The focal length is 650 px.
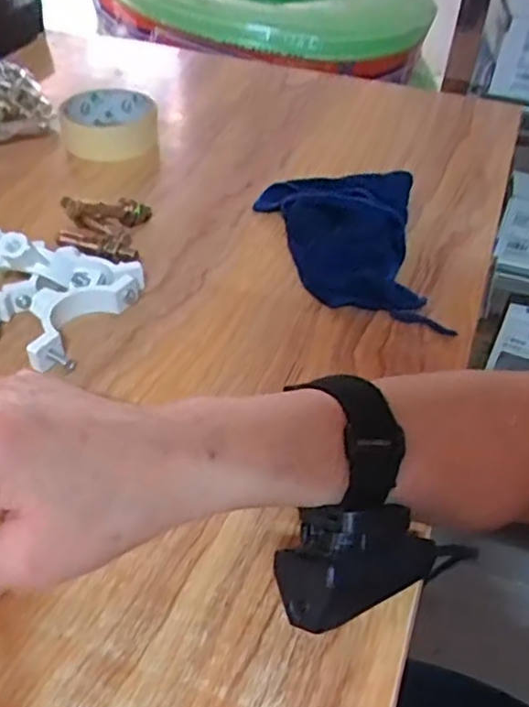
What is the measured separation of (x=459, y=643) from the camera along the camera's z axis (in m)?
1.103

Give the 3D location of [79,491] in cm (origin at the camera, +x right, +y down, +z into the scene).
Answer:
(-5.6, 4.2, 19.6)

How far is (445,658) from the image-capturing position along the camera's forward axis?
1.113 metres

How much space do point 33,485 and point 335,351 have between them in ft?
0.838

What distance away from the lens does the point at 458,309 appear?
0.454 meters

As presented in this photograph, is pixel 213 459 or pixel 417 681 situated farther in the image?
pixel 417 681

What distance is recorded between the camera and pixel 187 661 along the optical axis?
26.4 cm

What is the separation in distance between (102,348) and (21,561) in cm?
23.0

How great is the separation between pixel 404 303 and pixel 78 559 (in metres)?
0.306

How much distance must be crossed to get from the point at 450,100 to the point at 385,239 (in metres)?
0.352

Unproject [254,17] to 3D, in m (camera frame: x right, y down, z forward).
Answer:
(-0.013, -0.446, 0.911)

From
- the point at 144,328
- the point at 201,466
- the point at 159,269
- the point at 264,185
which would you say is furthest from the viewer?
the point at 264,185

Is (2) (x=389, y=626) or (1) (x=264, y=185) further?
(1) (x=264, y=185)

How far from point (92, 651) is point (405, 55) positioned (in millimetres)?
964

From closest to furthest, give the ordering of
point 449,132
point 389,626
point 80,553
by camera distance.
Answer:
point 80,553, point 389,626, point 449,132

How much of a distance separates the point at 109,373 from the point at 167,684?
0.630 feet

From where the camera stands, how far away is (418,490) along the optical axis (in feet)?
0.889

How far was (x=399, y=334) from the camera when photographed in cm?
43.5

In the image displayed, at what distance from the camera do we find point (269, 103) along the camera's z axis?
2.339 feet

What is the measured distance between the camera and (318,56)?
36.27 inches

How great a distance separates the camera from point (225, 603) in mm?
285

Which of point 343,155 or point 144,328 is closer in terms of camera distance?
point 144,328

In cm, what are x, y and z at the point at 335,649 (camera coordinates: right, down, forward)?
(3.0, 12.7, 27.2)
